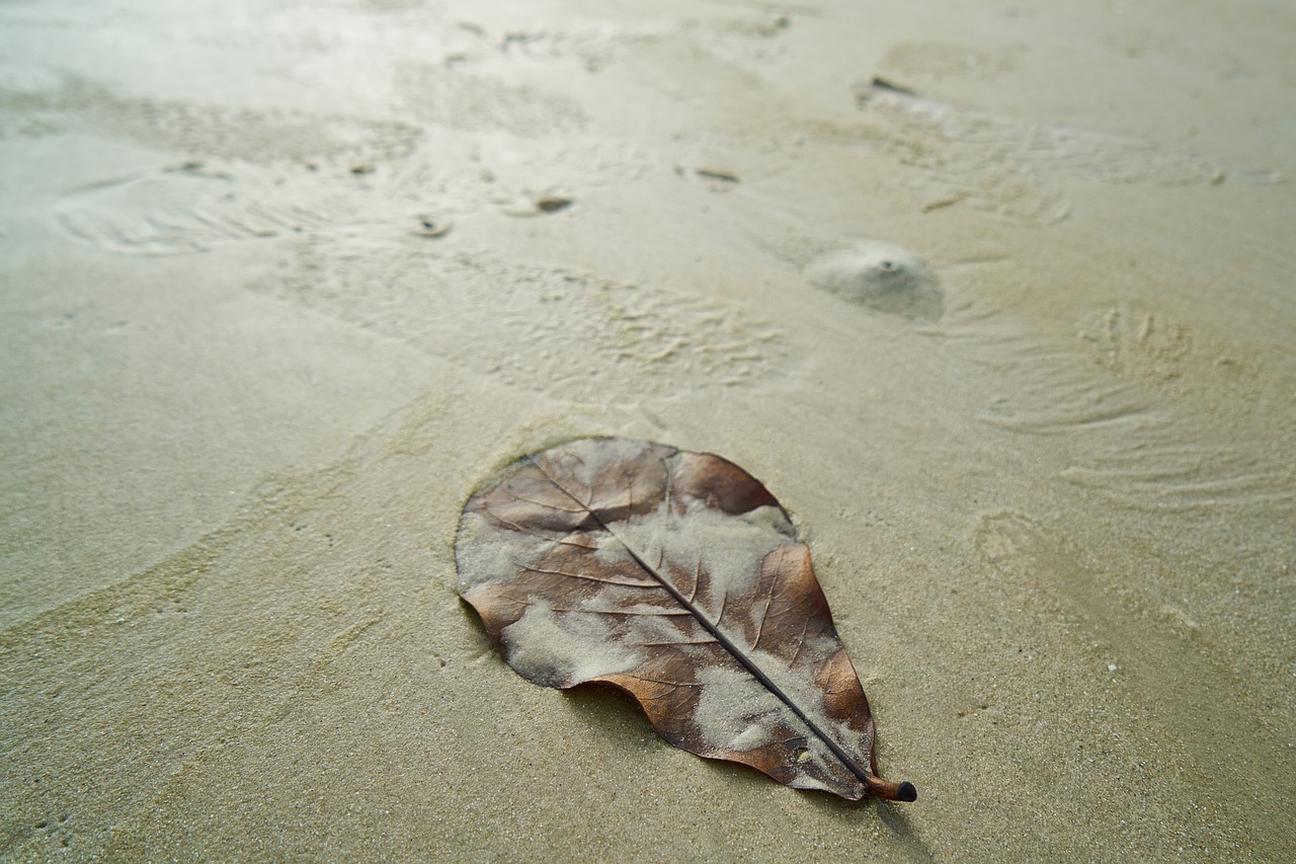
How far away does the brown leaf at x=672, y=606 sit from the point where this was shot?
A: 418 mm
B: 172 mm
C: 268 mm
C: 268 mm
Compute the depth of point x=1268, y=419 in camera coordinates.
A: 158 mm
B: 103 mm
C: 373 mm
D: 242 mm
C: 373 mm
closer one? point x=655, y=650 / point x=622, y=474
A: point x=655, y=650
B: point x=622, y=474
A: point x=655, y=650
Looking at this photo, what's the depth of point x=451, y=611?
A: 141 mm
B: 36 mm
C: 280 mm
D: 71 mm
C: 280 mm
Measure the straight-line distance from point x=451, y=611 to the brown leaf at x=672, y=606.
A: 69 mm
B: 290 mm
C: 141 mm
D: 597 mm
A: 69 mm
